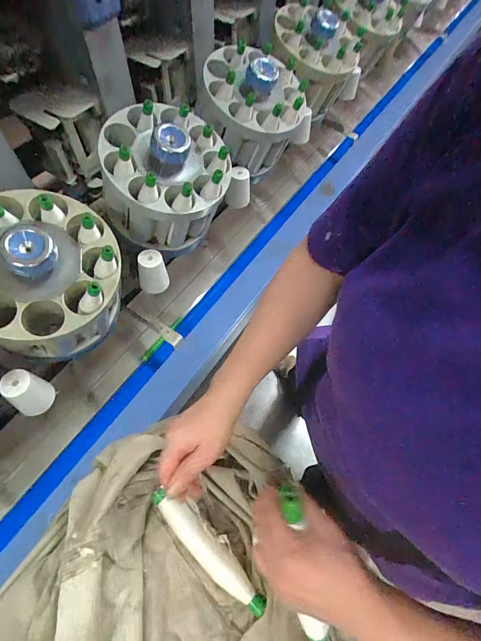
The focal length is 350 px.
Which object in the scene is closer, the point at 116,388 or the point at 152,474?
the point at 152,474

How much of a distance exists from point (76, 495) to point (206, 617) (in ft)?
0.739

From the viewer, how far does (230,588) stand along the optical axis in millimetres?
442

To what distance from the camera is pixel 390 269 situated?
0.364 metres

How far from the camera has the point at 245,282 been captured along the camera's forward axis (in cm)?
121.1

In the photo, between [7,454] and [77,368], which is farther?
[77,368]

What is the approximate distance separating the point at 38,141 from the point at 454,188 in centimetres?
80.2

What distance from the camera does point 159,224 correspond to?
0.701 metres

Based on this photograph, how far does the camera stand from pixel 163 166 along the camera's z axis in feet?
2.164

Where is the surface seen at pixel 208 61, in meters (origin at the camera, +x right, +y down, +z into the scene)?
(-0.077, -0.620, 0.839)

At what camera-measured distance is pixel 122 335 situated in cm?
116.0

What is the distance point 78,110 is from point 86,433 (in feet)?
2.907

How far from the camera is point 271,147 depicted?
0.881 m

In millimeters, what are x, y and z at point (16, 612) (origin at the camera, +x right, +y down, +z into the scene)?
(-248, 323, 388)

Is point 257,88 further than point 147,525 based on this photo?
Yes

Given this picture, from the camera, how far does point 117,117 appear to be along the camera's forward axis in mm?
668

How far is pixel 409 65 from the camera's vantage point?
5.364 ft

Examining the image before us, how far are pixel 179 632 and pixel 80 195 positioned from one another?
0.948 m

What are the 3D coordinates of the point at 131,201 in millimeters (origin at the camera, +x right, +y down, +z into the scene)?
(-195, -214, 627)

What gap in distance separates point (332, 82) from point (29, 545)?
1.413m

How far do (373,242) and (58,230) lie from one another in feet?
1.483

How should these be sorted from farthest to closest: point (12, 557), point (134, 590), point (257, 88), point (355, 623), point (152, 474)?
point (12, 557) → point (257, 88) → point (152, 474) → point (134, 590) → point (355, 623)

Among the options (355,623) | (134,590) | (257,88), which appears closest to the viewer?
(355,623)
